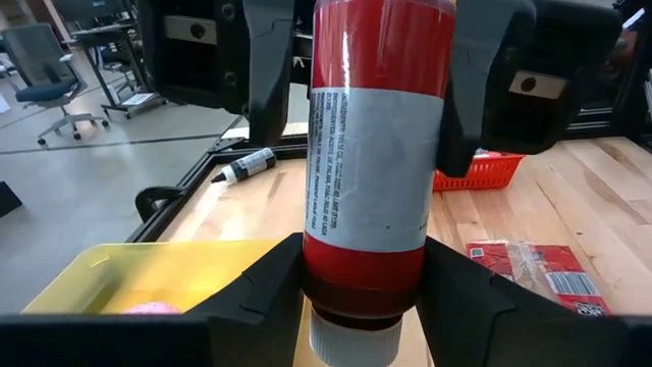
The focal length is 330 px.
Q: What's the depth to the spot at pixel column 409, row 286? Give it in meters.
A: Approximately 0.08 m.
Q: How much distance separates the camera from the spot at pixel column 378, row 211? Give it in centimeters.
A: Approximately 8 cm.
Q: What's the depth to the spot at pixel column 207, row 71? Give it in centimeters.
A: Approximately 15 cm.
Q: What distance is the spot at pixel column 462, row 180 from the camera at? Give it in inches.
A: Approximately 18 in.
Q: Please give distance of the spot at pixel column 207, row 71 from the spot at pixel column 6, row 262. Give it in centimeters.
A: Approximately 271 cm.
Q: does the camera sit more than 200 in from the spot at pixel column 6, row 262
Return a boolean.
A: False
